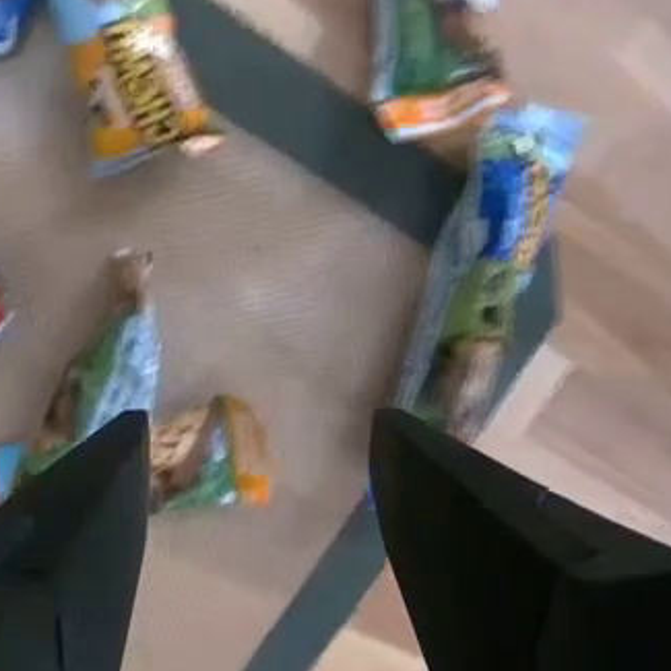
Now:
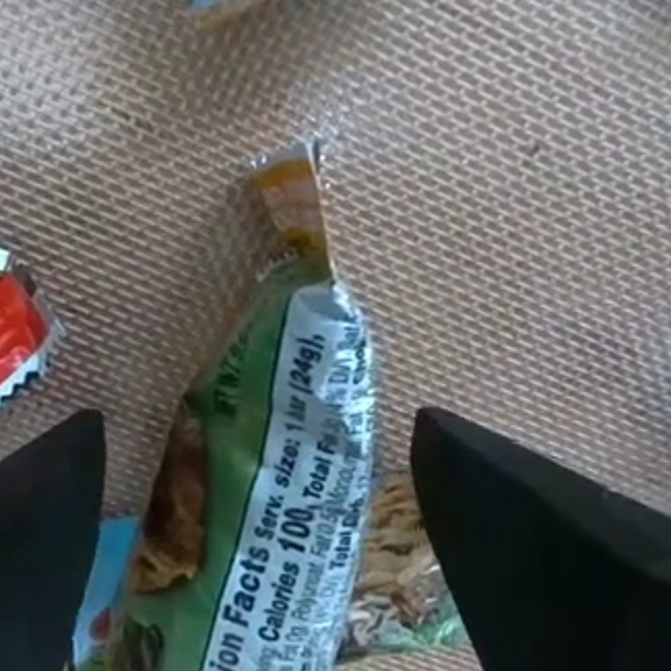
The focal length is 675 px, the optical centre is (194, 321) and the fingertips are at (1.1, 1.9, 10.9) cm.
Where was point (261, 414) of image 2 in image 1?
[107, 370]
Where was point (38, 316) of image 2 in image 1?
[0, 310]
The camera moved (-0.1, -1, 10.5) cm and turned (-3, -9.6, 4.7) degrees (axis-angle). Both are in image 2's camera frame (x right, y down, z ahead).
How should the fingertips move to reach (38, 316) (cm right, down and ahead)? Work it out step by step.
Same point in image 1: (0, 310)
Lens distortion: small
With the camera's turn undone = (0, 310) rotated by (3, 9.6, -4.7) degrees = (116, 286)
Shift in x = 116 - 38 = 78 px
Pixels from centre = 116 - 194 = -78 px
Depth = (focal length * move right - pixels from centre * move ahead) / shift = (675 * (-0.1) - (-78) * 10.5) / 78 = (-67.5 - (-819)) / 78 = 751.5 / 78 = 9.6 cm
Right of the camera = (x - centre x) * depth / focal length = (38 - 194) * 9.6 / 675 = -2.2 cm
Down from the camera = (y - centre y) * depth / focal length = (316 - 321) * 9.6 / 675 = -0.1 cm
From the fingertips = (right, down, depth) - fingertips = (-2.2, -0.1, 9.6) - (1.1, 1.9, 10.9) = (-3.3, -2.0, -1.3) cm
Between the fingers? no
